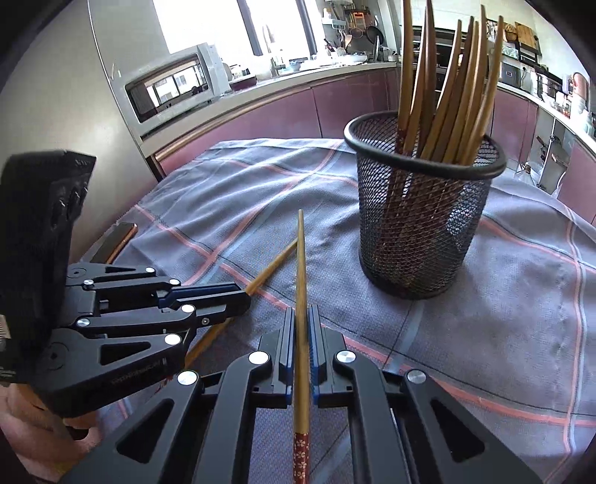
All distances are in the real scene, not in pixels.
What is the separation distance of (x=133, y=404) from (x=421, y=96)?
1.016ft

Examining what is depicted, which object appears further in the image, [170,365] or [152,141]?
[152,141]

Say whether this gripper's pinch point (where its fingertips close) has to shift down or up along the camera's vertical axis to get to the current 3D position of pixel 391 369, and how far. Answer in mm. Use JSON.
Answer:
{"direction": "down", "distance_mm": 28}

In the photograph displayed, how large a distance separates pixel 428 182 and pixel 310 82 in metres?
1.025

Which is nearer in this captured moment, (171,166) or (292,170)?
(292,170)

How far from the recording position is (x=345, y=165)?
26.0 cm

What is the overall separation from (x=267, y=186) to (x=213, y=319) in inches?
6.98

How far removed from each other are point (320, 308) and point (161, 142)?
595mm

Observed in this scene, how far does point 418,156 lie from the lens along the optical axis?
12.2cm

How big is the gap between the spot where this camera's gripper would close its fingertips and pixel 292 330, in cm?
2.7

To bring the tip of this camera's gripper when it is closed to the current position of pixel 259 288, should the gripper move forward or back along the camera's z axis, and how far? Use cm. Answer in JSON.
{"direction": "forward", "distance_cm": 4.1}

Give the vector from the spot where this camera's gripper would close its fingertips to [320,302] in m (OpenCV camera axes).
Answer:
(0.013, -0.006, 0.023)

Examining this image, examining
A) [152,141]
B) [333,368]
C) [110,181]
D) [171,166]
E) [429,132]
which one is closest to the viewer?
[333,368]

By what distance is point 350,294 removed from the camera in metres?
0.152

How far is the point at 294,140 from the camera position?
1.097 ft

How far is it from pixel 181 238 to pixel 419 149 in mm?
245

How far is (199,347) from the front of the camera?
0.144 metres

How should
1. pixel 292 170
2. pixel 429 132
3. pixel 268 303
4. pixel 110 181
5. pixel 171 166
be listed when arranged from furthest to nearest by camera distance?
pixel 171 166
pixel 110 181
pixel 292 170
pixel 268 303
pixel 429 132

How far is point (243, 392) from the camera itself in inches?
2.45

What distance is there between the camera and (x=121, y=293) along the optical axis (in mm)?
111

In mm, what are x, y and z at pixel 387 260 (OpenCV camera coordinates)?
(53, 2, 131)

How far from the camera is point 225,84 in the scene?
69.3cm

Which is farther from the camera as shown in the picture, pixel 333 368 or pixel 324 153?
pixel 324 153

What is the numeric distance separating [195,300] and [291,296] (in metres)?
0.067

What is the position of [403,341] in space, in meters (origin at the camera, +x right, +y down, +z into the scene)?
(0.062, 0.050, 0.120)

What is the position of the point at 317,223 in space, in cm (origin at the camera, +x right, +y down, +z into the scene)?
(1.6, -3.1, 20.5)

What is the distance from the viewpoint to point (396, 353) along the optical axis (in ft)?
0.387
